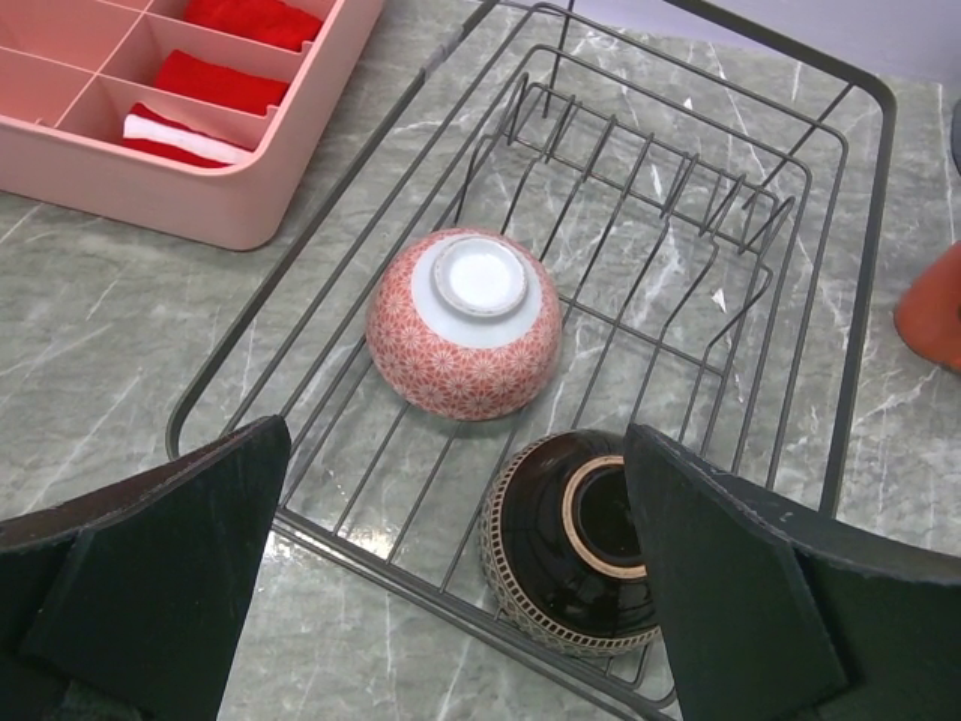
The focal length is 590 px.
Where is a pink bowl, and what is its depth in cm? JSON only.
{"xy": [466, 308], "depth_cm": 29.1}
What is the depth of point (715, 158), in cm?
48.4
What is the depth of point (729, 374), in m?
0.39
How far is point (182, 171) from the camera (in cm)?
30.4
